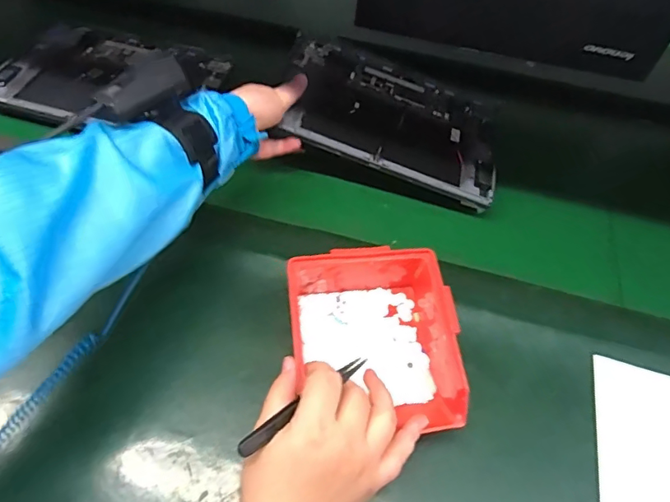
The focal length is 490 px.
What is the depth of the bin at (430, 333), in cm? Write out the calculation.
Edge pixels: (426, 248), (427, 433)
Real span ≈ 14.7 cm
Apparent span = √((427 − 426)² + (433 − 248)²) = 185 px
Depth = focal length × real span ÷ apparent span = 490 × 14.7 ÷ 185 = 38.9 cm
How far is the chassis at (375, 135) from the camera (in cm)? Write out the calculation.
Edge pixels: (295, 72), (492, 152)
Real span ≈ 23.5 cm
Apparent span = √((492 − 295)² + (152 − 72)²) = 213 px
Depth = focal length × real span ÷ apparent span = 490 × 23.5 ÷ 213 = 54.1 cm
